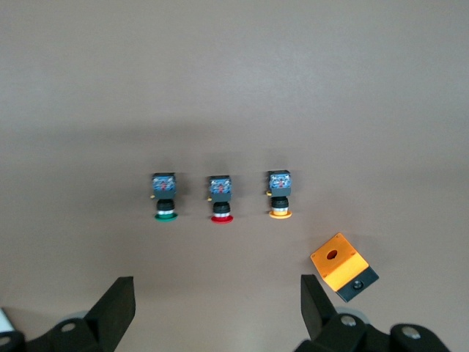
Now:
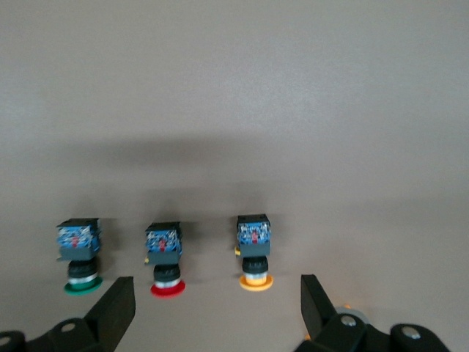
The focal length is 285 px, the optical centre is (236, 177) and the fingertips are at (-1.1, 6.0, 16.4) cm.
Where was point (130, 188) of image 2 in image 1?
[197, 152]
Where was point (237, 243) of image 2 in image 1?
[269, 188]
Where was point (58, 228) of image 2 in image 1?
[153, 177]
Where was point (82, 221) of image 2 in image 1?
[166, 173]
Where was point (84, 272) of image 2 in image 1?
[167, 207]
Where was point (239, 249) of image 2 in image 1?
[270, 192]
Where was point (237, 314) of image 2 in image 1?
[265, 238]
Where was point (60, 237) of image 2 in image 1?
[154, 184]
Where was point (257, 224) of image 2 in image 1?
[283, 175]
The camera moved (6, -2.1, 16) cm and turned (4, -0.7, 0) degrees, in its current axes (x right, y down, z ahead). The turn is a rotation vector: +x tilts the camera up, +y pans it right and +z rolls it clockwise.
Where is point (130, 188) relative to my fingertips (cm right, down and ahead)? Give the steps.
In image 1: (197, 152)
Lens distortion: small
With the camera's turn undone = (197, 152) rotated by (-4, 0.7, 0) degrees = (201, 172)
Disparity in x = 201 - 130 = 71 px
Pixels from centre = 201 - 236 = -35 px
Depth = (focal length × move right - pixels from centre × move ahead) / disparity = (285 × 6 - (-35) × 16) / 71 = (1710 - (-560)) / 71 = 2270 / 71 = 32.0 cm
Right of the camera = (x - centre x) × depth / focal length = (130 - 236) × 32.0 / 285 = -11.9 cm
Down from the camera = (y - centre y) × depth / focal length = (188 - 177) × 32.0 / 285 = 1.2 cm
Offset = (right, down, depth) - fingertips = (-11.9, 1.2, 32.0) - (-1.1, 6.0, 16.4) = (-10.8, -4.8, 15.6) cm
Would the fingertips close on that exact spot? no
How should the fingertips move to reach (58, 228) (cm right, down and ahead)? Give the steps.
In image 1: (153, 177)
Lens distortion: small
With the camera's turn undone = (153, 177) rotated by (-4, 0.7, 0) degrees = (157, 197)
Disparity in x = 157 - 58 = 99 px
Pixels from centre = 157 - 236 = -79 px
Depth = (focal length × move right - pixels from centre × move ahead) / disparity = (285 × 6 - (-79) × 16) / 99 = (1710 - (-1264)) / 99 = 2974 / 99 = 30.0 cm
Right of the camera ≈ -18.9 cm
Down from the camera ≈ 5.5 cm
Offset = (right, down, depth) - fingertips = (-18.9, 5.5, 30.0) - (-1.1, 6.0, 16.4) = (-17.8, -0.5, 13.6) cm
Would the fingertips close on that exact spot? no
